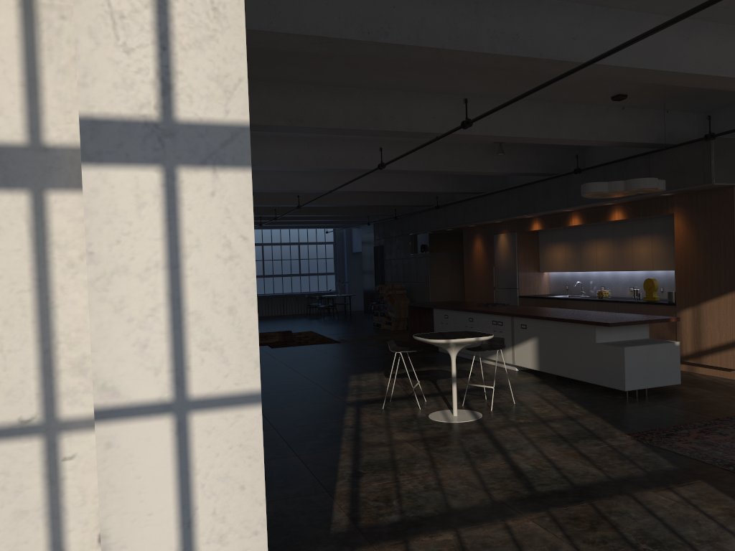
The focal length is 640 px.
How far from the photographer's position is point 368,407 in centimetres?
800

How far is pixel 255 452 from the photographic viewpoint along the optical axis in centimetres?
168

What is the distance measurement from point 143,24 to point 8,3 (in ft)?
1.13

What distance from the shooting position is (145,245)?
1.58 meters

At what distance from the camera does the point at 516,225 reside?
1395 cm

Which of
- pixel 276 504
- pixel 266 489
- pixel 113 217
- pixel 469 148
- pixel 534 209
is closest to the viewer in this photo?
pixel 113 217

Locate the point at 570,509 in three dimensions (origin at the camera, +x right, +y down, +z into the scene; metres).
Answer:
(1.24, 1.55, 4.46)

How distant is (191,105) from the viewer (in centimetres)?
161

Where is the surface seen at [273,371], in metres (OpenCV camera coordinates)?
(-2.15, 1.45, 11.27)

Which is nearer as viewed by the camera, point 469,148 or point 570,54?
point 570,54

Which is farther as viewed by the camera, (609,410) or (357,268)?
(357,268)

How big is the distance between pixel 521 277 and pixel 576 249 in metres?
1.52

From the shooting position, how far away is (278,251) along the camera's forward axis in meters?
26.5

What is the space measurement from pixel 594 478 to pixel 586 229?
27.1 ft

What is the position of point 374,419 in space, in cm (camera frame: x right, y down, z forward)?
(-23, 151, 737)

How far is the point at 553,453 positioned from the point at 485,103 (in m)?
4.78

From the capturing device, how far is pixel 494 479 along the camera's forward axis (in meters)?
5.15

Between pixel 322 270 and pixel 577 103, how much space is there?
1919 centimetres

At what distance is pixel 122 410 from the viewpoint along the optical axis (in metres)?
1.57

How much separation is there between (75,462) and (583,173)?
10.5 m

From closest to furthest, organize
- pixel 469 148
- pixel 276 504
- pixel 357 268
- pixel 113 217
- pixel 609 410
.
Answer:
pixel 113 217 < pixel 276 504 < pixel 609 410 < pixel 469 148 < pixel 357 268

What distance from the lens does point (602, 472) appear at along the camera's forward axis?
5.23 m

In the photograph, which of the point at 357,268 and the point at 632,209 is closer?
the point at 632,209
